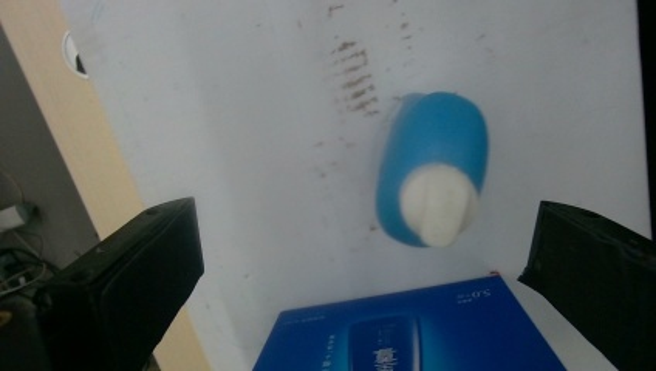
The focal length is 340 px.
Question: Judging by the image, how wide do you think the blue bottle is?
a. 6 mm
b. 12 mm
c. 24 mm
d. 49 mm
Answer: d.

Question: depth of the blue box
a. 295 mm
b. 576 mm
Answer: a.

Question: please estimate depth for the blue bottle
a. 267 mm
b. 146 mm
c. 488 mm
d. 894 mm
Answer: b.

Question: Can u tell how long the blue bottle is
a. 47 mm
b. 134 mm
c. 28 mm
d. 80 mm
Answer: d.

